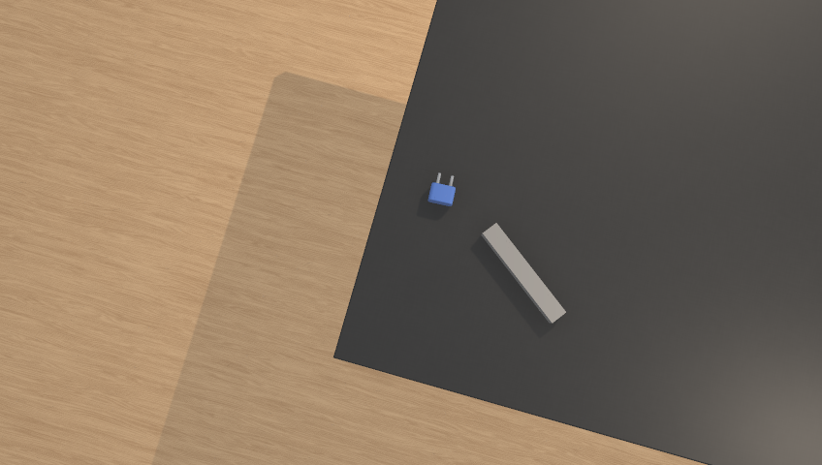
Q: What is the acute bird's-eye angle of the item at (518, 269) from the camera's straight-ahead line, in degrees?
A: roughly 37°
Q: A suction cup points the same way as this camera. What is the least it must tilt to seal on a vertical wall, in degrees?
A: roughly 83°
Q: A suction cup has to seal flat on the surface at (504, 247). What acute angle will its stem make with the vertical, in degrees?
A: roughly 0°
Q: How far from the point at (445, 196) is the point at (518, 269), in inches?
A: roughly 6 inches
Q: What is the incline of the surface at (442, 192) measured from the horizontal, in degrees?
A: roughly 0°
